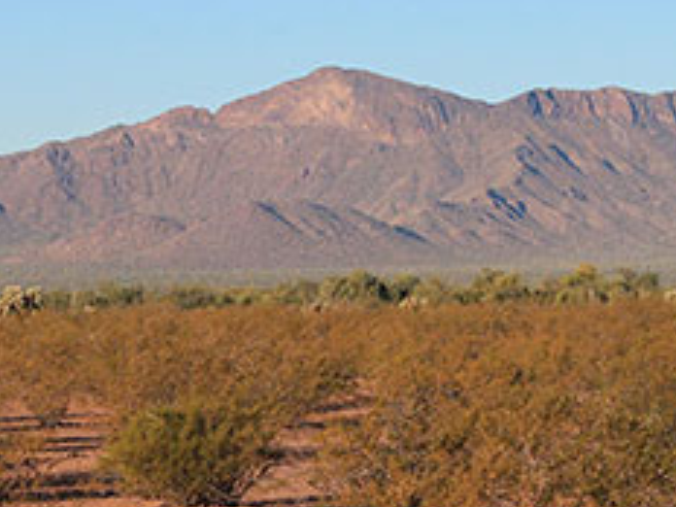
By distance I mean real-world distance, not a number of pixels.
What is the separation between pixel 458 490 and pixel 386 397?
9.39m

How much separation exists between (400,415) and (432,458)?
12.7 ft

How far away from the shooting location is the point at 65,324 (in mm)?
42088

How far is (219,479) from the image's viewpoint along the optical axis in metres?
21.5

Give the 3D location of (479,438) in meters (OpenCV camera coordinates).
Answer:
(1.28, 1.68, 15.01)

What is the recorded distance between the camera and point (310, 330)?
141ft

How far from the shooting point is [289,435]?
31021 millimetres

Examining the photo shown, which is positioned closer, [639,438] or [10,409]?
[639,438]

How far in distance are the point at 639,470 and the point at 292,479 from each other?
955 centimetres

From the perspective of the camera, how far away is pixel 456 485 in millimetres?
9903

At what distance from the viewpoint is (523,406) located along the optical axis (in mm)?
16024

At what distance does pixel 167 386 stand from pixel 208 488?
5.91 meters

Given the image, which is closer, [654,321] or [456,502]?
[456,502]

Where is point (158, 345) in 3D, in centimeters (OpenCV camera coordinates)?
(-336, 173, 3129)

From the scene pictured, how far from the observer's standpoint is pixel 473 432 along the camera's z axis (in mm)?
15816

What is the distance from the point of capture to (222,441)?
70.2ft

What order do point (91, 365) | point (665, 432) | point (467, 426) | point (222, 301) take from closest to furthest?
point (467, 426) → point (665, 432) → point (91, 365) → point (222, 301)

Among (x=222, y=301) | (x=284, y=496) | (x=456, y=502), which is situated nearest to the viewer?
(x=456, y=502)

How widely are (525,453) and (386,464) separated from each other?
450cm

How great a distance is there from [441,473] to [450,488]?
58 centimetres

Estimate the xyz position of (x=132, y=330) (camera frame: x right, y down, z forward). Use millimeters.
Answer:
(-4621, 1743, 37527)

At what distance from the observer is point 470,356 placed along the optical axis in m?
30.6

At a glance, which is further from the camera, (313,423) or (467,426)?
(313,423)
